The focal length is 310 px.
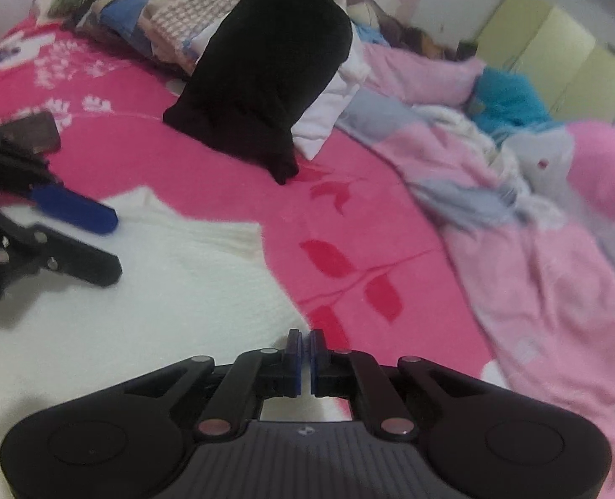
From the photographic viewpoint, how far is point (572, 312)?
324 millimetres

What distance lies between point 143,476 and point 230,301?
0.479 feet

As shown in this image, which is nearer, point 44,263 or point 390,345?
point 44,263

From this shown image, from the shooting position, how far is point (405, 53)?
699mm

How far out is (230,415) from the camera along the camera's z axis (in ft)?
0.197

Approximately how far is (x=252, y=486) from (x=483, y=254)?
411 mm

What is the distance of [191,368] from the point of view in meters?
0.083

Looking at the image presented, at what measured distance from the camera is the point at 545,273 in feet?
1.165

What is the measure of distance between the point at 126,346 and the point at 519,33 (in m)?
2.289

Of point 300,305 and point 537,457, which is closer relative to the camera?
point 537,457

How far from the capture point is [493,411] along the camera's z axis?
0.052 m

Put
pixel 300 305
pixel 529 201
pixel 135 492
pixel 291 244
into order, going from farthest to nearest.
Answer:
pixel 529 201, pixel 291 244, pixel 300 305, pixel 135 492

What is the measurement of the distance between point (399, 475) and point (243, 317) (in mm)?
148

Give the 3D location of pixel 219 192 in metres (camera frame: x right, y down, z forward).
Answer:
(-0.081, -0.053, 0.278)

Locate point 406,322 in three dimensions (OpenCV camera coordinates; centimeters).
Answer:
(9.3, 6.8, 28.3)

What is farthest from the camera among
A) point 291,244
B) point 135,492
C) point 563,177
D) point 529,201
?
point 563,177

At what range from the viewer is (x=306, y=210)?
32.5 centimetres

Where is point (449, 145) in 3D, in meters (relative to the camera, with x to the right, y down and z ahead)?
(0.270, -0.200, 0.536)

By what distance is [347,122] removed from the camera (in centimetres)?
52.3

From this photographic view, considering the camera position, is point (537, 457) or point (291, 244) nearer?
point (537, 457)

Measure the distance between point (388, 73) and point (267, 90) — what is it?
20.77 inches

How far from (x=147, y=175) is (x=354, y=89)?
0.400 m

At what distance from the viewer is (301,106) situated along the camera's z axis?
1.210ft
